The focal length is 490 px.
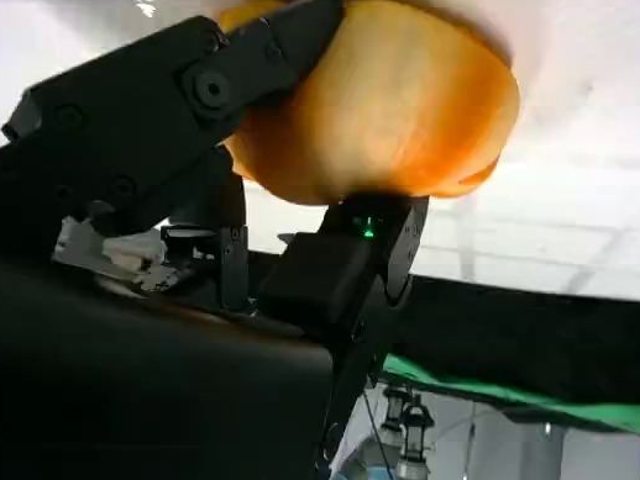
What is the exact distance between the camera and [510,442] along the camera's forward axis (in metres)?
1.485

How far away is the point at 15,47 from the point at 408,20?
0.165 m

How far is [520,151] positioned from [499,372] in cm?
61.8

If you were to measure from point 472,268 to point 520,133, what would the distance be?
0.256 meters

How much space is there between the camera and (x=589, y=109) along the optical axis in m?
0.149

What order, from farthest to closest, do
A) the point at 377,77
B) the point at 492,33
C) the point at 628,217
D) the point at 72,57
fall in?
the point at 628,217, the point at 72,57, the point at 492,33, the point at 377,77

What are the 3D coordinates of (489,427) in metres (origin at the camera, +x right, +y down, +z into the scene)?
(0.535, 0.592, 1.510)

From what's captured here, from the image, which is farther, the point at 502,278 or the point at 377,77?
the point at 502,278

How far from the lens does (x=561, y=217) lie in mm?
251

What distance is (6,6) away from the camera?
0.162m

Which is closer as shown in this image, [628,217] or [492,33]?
[492,33]

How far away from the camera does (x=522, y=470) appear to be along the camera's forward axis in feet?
4.752

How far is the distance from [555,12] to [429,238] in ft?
0.794

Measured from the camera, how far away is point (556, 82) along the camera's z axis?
0.455ft

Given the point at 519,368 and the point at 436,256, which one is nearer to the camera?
the point at 436,256

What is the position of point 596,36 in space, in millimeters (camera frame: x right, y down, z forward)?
(70, -51, 117)

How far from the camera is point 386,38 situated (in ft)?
0.337

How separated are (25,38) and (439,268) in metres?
0.356

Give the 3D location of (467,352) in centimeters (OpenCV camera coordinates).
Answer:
(22.8, 17.4, 74.2)

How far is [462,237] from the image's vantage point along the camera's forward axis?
0.327m

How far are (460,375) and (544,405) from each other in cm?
12.7

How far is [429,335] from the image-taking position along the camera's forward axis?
29.95 inches

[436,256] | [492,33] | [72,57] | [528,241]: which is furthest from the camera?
[436,256]
